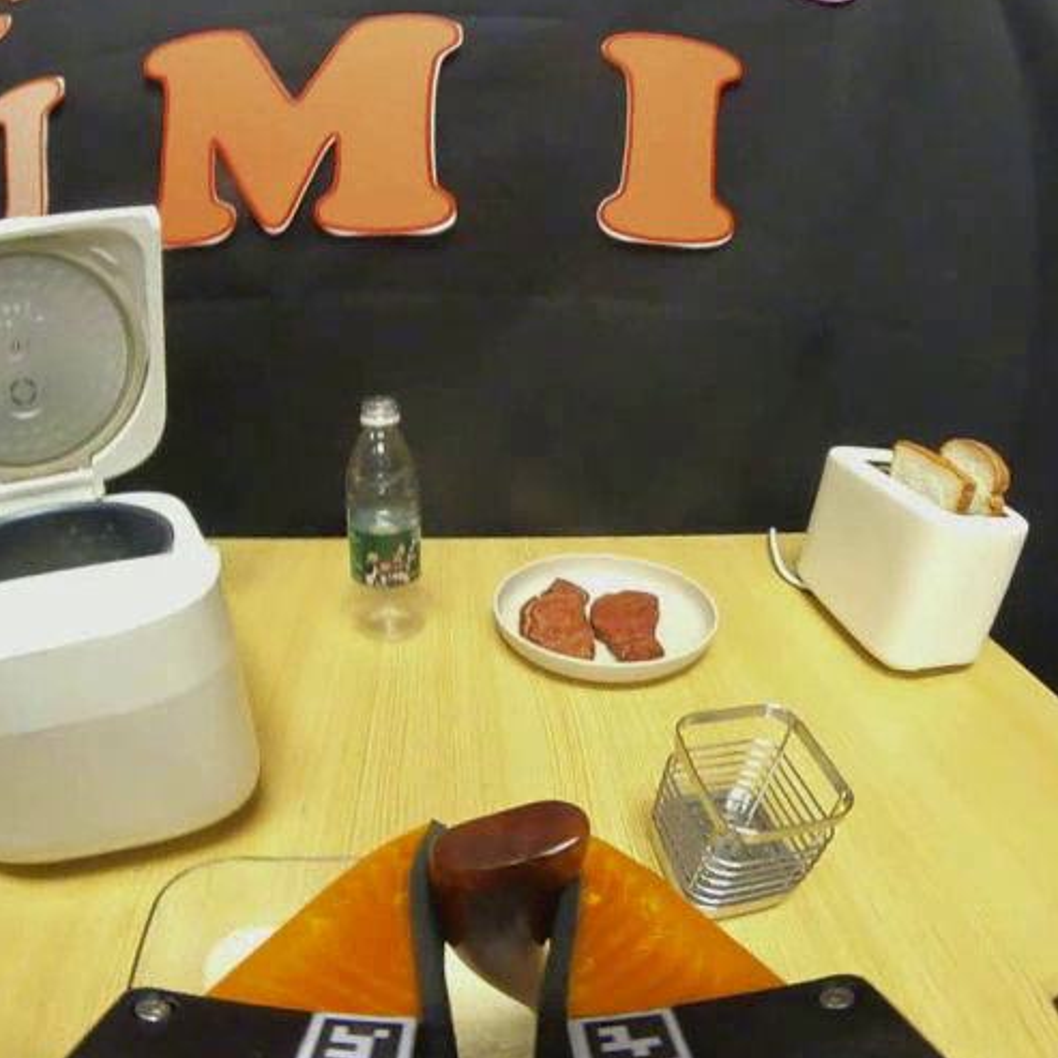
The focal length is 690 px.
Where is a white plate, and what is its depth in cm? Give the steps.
Location: (595, 569)
Edge pixels: (496, 619), (717, 619)
Apparent span = 717 - 496 = 221 px
Actual span ≈ 19.5 cm
Distance = focal length · actual span / apparent span = 690 · 19.5 / 221 = 60.9 cm
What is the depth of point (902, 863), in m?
0.299
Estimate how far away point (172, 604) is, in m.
0.290
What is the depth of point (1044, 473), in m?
0.692
